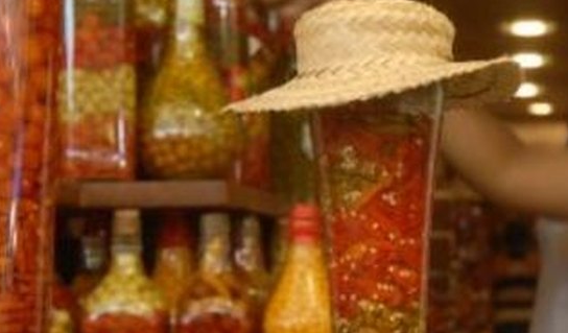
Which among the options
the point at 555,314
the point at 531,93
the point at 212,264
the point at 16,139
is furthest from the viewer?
the point at 531,93

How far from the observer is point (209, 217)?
1813 mm

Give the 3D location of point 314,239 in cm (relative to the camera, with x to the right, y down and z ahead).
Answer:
(3, 8, 171)

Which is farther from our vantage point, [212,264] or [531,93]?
[531,93]

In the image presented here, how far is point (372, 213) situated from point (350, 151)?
0.04 metres

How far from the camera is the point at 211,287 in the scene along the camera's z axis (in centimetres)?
178

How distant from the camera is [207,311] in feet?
5.73

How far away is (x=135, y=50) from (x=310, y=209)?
0.30 metres

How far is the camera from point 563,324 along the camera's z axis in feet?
9.41

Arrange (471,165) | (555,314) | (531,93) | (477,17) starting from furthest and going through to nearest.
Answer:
(531,93) > (477,17) > (555,314) > (471,165)

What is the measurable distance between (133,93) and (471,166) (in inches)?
28.9

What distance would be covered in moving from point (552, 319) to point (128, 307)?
1.36 meters

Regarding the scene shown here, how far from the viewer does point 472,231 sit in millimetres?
5558

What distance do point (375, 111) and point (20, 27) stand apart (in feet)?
0.74

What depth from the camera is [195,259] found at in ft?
6.21

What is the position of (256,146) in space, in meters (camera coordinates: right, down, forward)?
(-0.04, -0.03, 2.03)

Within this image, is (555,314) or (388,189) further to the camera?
(555,314)

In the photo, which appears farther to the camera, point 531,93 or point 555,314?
point 531,93

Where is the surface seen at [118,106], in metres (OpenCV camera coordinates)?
(-0.19, -0.07, 1.79)

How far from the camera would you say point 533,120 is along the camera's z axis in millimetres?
12015

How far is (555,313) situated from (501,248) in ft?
22.9

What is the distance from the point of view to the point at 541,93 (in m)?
10.4

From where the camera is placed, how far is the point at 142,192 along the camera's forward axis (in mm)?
1801
